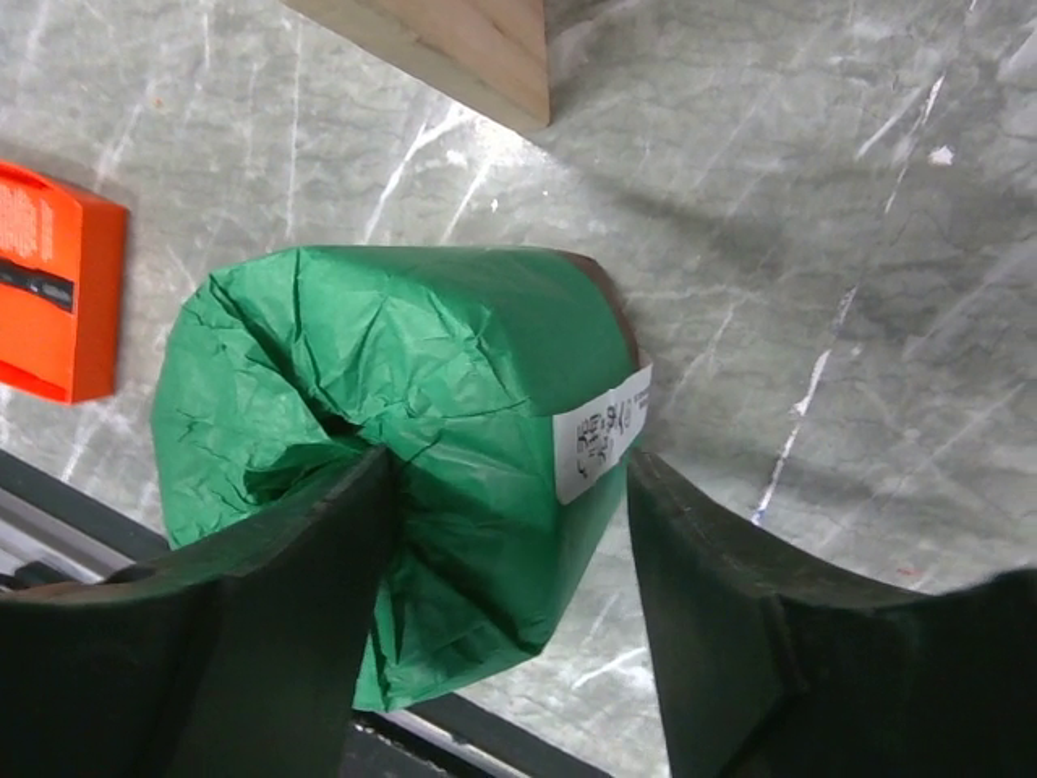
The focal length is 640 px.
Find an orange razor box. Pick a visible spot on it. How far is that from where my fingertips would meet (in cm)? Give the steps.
Where the fingertips would meet: pixel (507, 465), depth: about 14.9 cm
Orange razor box: pixel (62, 235), depth: about 29.1 cm
Ahead = object depth - fingertip depth = 29.1 - 14.9 = 14.2 cm
Right of the fingertips: about -21.1 cm
Down from the fingertips: about -8.8 cm
Straight-line distance = sqrt(ahead^2 + right^2 + down^2) = sqrt(14.2^2 + (-21.1)^2 + (-8.8)^2) = 26.9 cm
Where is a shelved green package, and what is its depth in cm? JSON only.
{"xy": [311, 355], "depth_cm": 13.5}
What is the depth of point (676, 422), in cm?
22.6
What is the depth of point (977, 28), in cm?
17.8
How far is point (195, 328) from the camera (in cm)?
14.3
